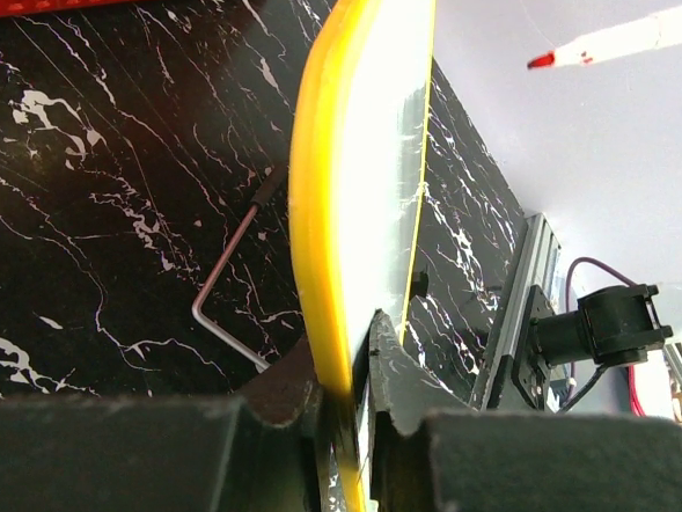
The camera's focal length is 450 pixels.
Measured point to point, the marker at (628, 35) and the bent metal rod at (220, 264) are 9.2 in apart.
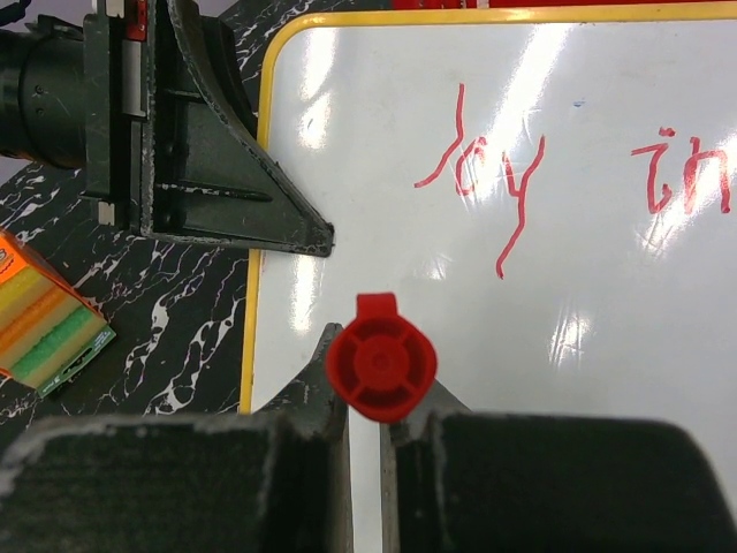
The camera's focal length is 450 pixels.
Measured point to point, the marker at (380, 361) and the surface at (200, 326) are 13.0 in apart.
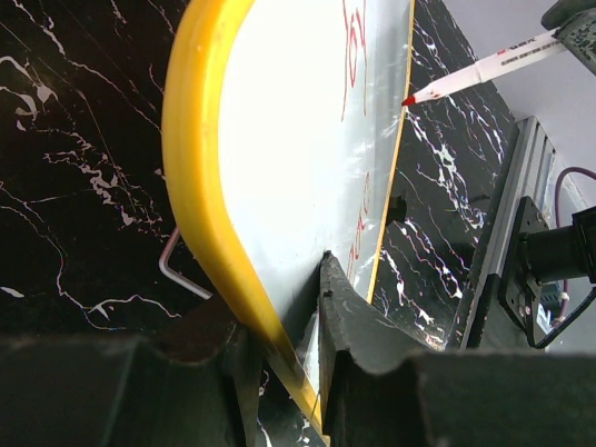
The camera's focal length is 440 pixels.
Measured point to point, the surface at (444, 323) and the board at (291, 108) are 14.3 in apart.
